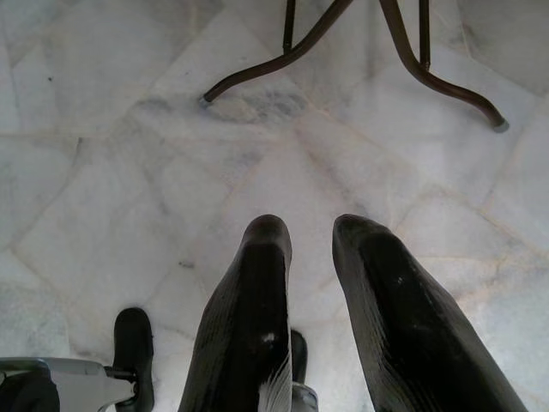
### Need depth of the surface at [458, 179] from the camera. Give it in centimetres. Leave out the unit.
69.9

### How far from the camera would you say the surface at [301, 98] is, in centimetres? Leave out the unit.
76.6

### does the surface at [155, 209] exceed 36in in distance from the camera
no

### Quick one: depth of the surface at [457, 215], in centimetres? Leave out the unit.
68.3

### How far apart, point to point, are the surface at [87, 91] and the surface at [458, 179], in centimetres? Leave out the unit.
86.4

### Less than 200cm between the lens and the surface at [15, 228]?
yes

